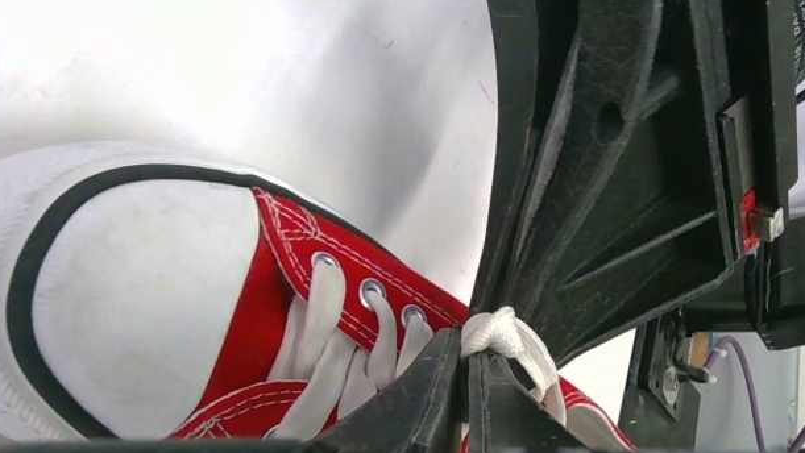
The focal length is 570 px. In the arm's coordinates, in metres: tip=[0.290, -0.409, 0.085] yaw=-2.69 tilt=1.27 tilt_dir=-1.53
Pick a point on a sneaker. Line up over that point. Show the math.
Sneaker: pixel (137, 270)
Where the gripper would land: (396, 343)
Gap right in the picture ≈ -0.070 m
Gap up in the picture ≈ 0.011 m
Picture right, in the arm's axes = (cos(yaw), sin(yaw)) = (cos(-2.69), sin(-2.69)) = (-0.900, -0.436)
Picture up, in the arm's axes = (-sin(yaw), cos(yaw)) = (0.436, -0.900)
Move = gap right · picture right + gap up · picture up = -0.070 · (-0.900, -0.436) + 0.011 · (0.436, -0.900) = (0.068, 0.021) m
Target = tip + move = (0.290, -0.409) + (0.068, 0.021) = (0.358, -0.388) m
Distance to move = √(0.068² + 0.021²) = 0.071 m
Already lined up (within 0.02 m)? 0.071 ≥ 0.02, so no
